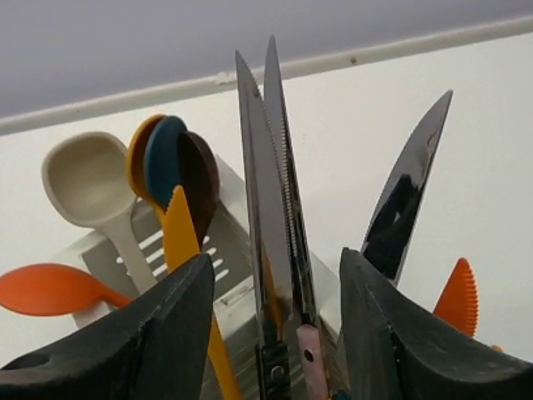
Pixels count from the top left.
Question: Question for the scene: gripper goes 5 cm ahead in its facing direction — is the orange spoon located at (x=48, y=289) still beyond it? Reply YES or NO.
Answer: NO

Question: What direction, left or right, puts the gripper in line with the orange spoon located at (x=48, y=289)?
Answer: left

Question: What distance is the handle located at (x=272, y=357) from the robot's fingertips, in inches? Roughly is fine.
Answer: roughly 2 in

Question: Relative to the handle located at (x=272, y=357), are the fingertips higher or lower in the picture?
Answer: higher

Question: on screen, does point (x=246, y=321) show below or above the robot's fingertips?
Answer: below

